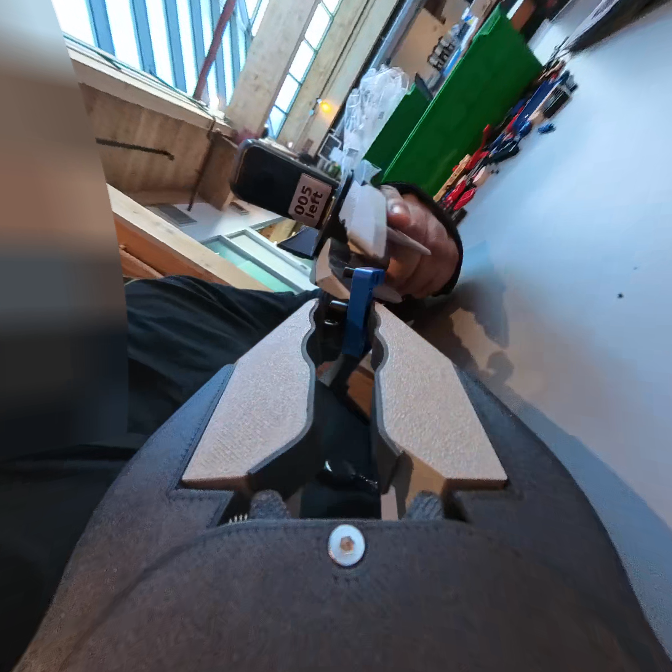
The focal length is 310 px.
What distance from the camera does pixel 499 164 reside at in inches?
14.43

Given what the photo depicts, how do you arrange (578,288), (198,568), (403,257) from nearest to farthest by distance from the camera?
(198,568) < (578,288) < (403,257)

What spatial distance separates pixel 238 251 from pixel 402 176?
4.82 meters

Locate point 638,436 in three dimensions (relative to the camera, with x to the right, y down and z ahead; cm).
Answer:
(9.7, 3.2, 9.5)

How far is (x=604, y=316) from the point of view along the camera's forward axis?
0.424 feet

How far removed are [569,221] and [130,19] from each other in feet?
20.20

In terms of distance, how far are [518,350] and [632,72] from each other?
0.24 m

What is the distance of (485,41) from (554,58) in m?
0.09

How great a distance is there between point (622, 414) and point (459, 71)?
526 mm

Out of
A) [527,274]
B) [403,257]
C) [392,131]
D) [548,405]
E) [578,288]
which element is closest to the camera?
[548,405]

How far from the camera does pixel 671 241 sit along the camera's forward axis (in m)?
0.12

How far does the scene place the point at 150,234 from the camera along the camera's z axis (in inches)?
39.12

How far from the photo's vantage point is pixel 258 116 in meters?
4.93

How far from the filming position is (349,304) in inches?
5.15

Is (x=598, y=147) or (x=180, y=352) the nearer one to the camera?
(x=598, y=147)

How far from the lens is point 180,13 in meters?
4.73

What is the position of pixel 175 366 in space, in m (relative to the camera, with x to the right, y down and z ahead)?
(-0.163, 0.031, 0.317)

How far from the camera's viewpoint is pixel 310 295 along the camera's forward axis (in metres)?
0.48

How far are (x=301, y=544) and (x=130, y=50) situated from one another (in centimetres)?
610.9

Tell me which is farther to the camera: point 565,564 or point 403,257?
point 403,257

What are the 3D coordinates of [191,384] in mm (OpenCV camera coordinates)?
(-142, 48, 307)

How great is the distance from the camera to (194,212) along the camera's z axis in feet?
16.14

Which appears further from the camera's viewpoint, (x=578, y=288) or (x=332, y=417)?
(x=332, y=417)
